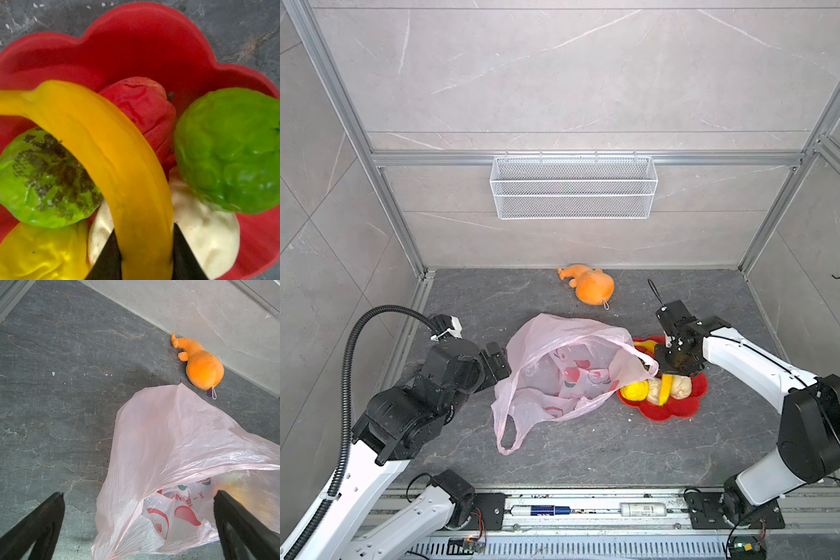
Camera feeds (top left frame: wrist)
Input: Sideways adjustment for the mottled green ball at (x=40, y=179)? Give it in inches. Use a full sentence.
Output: Compared with the fingertips, the mottled green ball at (x=40, y=179) sits off to the side by 2.5 in left.
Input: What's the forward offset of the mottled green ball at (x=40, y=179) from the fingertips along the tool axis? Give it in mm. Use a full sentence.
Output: The forward offset of the mottled green ball at (x=40, y=179) from the gripper's fingertips along the tool axis is 14 mm.
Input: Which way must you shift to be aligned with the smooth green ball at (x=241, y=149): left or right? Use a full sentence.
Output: Aligning the TCP with the smooth green ball at (x=241, y=149) requires a shift to the right.
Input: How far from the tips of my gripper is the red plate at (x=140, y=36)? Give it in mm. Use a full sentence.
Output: Measured from the fingertips, the red plate at (x=140, y=36) is 115 mm away.
